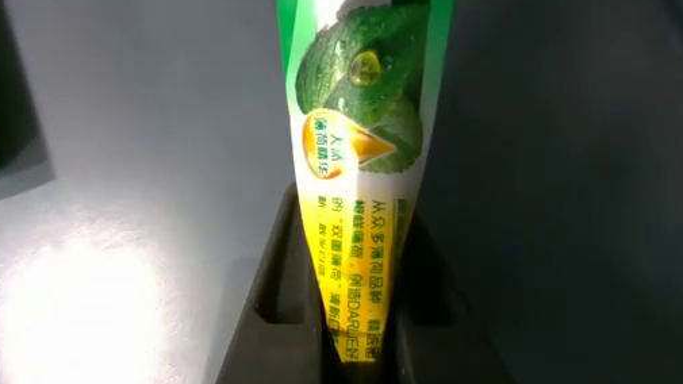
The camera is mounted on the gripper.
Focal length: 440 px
Tell me the distance between the camera and the spot at (x=598, y=26). Answer in a sentence.

Along the camera's viewing axis, the spot at (x=598, y=26) is 7.4 inches out.

Tell me the distance between the camera and the spot at (x=614, y=252). Answer in a sentence.

Along the camera's viewing axis, the spot at (x=614, y=252) is 6.5 inches out.

Tell me the distance between the camera and the spot at (x=582, y=377). Answer in a sentence.

Along the camera's viewing axis, the spot at (x=582, y=377) is 6.0 inches out.

Tell me the distance between the camera and the spot at (x=599, y=62). Answer in a sentence.

Along the camera's viewing axis, the spot at (x=599, y=62) is 7.3 inches out.

Tell me the distance between the camera and the spot at (x=534, y=142). Answer in a sentence.

Along the camera's viewing axis, the spot at (x=534, y=142) is 6.7 inches out.

Tell me the distance between the camera and the spot at (x=248, y=221). Answer in a sentence.

Along the camera's viewing axis, the spot at (x=248, y=221) is 5.9 inches out.

